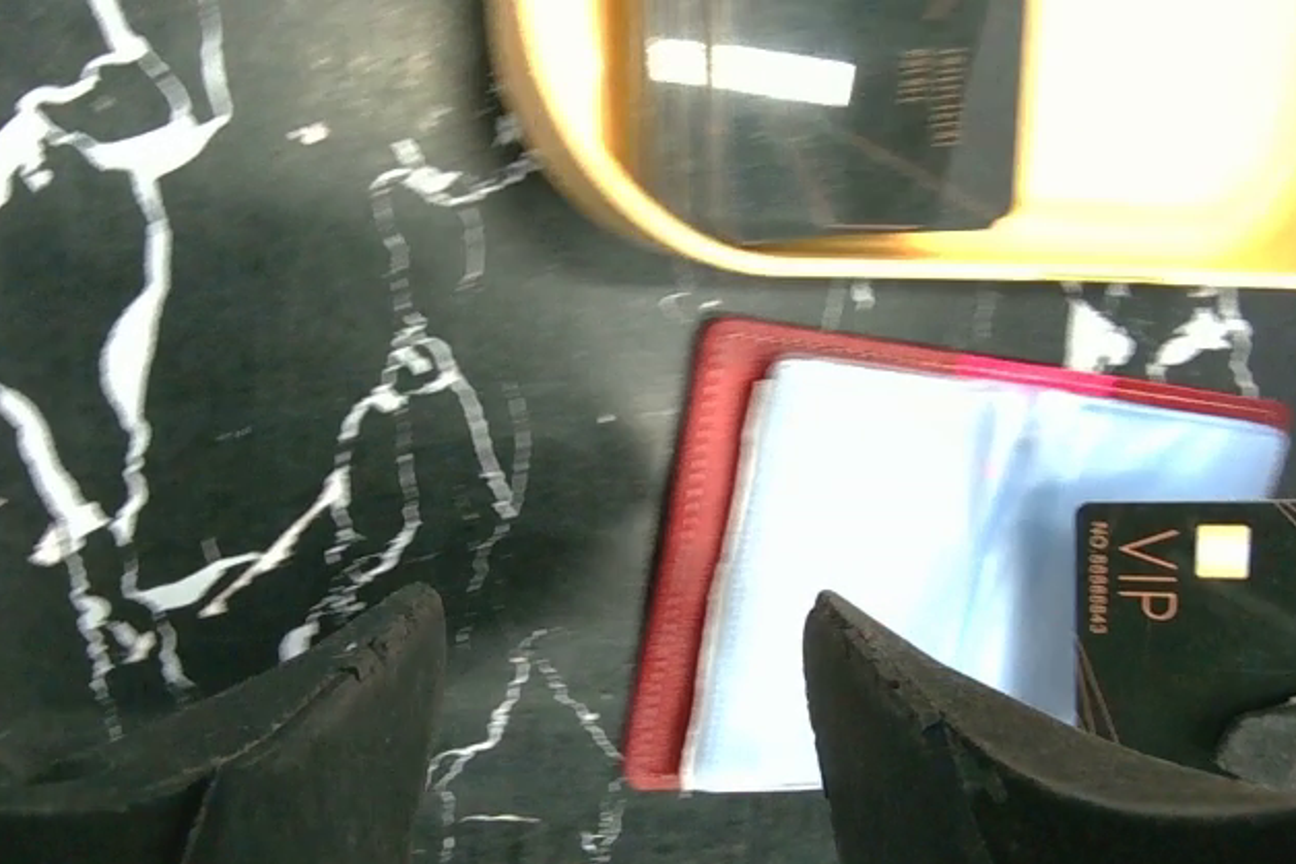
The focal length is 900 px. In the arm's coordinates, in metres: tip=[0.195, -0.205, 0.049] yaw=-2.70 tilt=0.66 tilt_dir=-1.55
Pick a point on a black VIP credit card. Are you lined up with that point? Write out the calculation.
Black VIP credit card: pixel (1237, 592)
Spot straight below the gripper: (571, 547)
Offset right in the image: about 0.121 m
Offset up in the image: about -0.005 m
Image right, in the arm's axes = (cos(yaw), sin(yaw)) = (cos(-2.70), sin(-2.70)) = (-0.904, -0.427)
Image up, in the arm's axes = (-sin(yaw), cos(yaw)) = (0.427, -0.904)
Move = offset right * image right + offset up * image up = 0.121 * (-0.904, -0.427) + (-0.005) * (0.427, -0.904) = (-0.112, -0.047) m
Target = tip + move = (0.195, -0.205) + (-0.112, -0.047) = (0.083, -0.252) m
Distance to move = sqrt((-0.112)^2 + (-0.047)^2) = 0.121 m
Lined up (within 0.02 m)? 0.121 >= 0.02, so no
